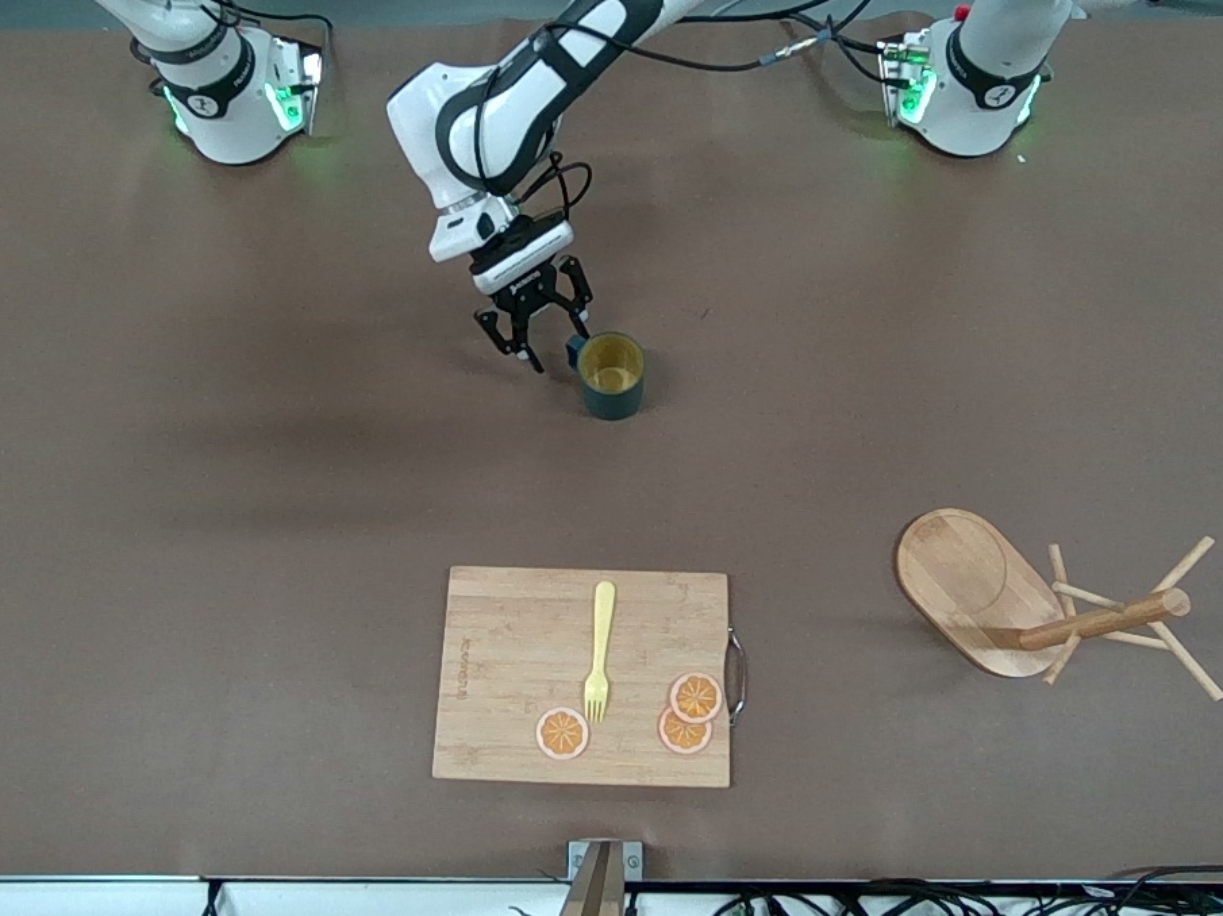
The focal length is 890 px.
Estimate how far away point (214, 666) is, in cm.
104.4
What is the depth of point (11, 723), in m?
1.024
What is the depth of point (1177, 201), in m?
1.250
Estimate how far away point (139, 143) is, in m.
1.299
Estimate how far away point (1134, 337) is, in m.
1.176
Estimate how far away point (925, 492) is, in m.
1.102
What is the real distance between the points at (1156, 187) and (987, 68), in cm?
33.4
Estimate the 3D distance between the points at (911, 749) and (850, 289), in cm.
58.5
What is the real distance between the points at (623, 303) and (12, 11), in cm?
231.8
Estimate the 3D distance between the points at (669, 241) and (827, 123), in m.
0.312
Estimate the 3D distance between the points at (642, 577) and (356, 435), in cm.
40.9
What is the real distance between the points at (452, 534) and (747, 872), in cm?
50.5
